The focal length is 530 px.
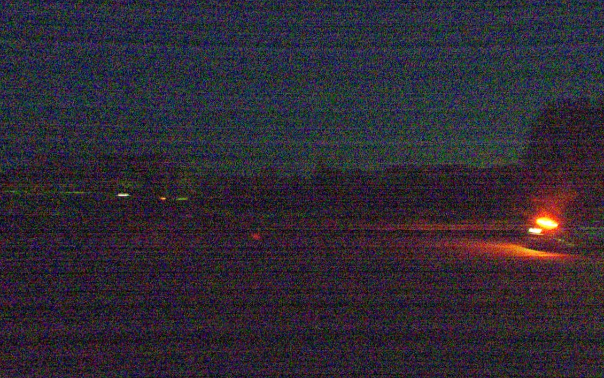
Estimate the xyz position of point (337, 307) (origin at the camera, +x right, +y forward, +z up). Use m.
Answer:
(0.60, 8.71, -1.91)

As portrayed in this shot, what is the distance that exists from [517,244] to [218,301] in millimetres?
15609

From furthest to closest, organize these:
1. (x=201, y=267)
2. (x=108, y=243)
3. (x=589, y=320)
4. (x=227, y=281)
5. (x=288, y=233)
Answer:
(x=288, y=233)
(x=108, y=243)
(x=201, y=267)
(x=227, y=281)
(x=589, y=320)

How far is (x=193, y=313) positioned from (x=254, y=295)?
2.02m

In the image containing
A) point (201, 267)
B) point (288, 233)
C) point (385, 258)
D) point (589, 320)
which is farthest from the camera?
point (288, 233)

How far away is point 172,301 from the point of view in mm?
9166

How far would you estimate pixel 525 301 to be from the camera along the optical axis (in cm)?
923

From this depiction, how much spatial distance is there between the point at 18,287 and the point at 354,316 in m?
7.65

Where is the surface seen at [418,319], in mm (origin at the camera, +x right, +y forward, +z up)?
(1718, 7519, -1843)

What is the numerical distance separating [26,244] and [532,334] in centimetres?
2207

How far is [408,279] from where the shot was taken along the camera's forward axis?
1351 centimetres

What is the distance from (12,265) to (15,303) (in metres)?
6.50

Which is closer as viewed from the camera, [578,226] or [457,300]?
[457,300]

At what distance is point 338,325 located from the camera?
7.25 meters

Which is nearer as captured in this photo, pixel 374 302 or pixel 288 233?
pixel 374 302

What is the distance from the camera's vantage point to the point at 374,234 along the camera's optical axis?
86.4 ft

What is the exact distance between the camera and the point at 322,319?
774 cm

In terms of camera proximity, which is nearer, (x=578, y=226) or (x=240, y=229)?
(x=578, y=226)

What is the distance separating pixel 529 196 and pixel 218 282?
70947mm

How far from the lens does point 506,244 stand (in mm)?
21937

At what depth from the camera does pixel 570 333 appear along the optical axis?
21.3 feet

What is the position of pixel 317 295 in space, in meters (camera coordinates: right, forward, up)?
(0.31, 10.00, -1.96)

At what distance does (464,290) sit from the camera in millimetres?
10602
